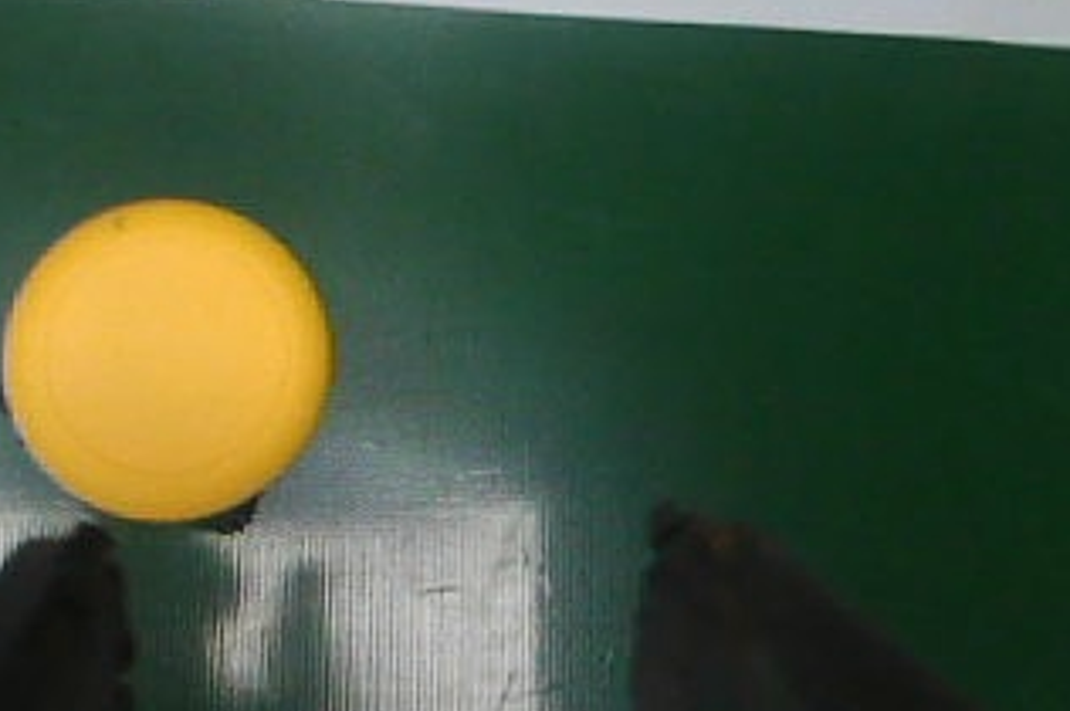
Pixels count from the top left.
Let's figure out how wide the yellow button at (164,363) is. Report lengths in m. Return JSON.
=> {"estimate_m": 0.038}
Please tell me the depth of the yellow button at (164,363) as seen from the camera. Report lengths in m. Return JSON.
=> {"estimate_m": 0.188}
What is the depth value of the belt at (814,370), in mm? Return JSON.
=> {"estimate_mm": 282}
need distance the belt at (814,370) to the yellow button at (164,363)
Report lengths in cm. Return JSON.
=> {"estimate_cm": 13.7}
